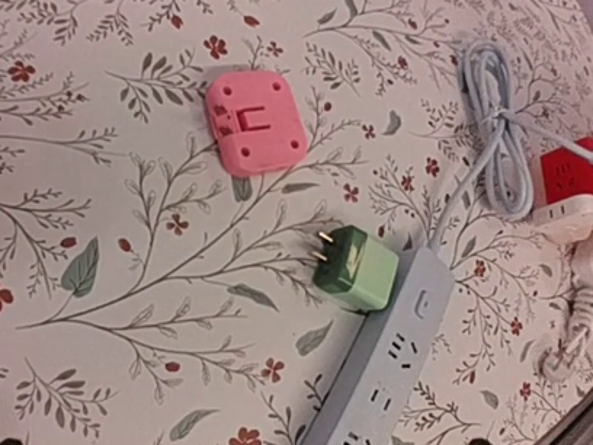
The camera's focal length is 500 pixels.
the green plug span across (cm) = 5.2
line length the long pale grey power strip at (349, 435) to the green plug at (358, 265) (cm) = 10.3
the green plug distance to camera (cm) = 29.6
